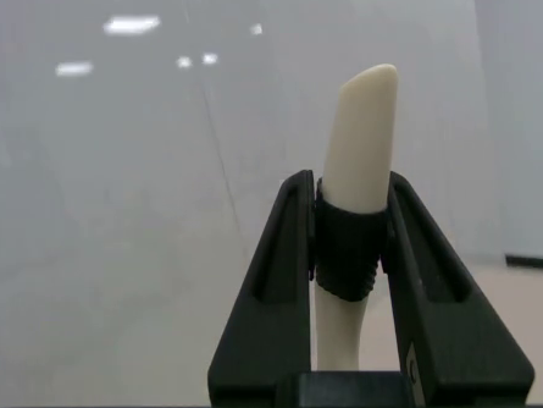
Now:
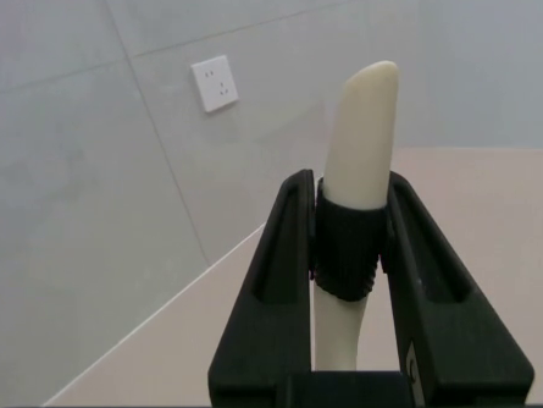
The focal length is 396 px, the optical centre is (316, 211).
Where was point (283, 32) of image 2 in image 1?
hidden
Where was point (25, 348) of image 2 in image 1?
out of view
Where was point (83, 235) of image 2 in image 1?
[176, 362]
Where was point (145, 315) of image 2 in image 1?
out of view
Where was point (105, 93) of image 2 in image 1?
[208, 234]
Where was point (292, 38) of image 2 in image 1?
hidden
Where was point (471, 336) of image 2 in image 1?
on the gripper
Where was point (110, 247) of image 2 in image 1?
[196, 373]
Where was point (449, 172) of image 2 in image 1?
[523, 302]
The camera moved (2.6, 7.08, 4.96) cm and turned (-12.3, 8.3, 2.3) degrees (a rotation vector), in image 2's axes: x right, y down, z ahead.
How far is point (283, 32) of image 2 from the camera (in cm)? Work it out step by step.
Same point in image 1: hidden, so can't triangulate
Depth: about 76.7 cm
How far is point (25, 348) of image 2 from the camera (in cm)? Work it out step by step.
Same point in image 1: out of view, so can't triangulate
Depth: about 44.8 cm
